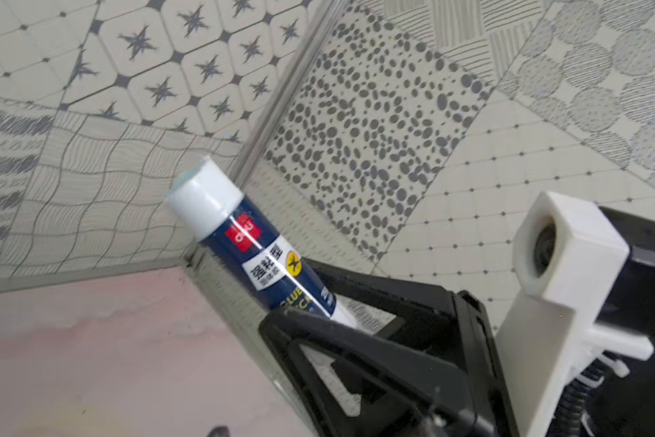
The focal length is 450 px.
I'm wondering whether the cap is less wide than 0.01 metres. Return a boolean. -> False
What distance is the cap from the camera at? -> I'd say 0.161 metres.
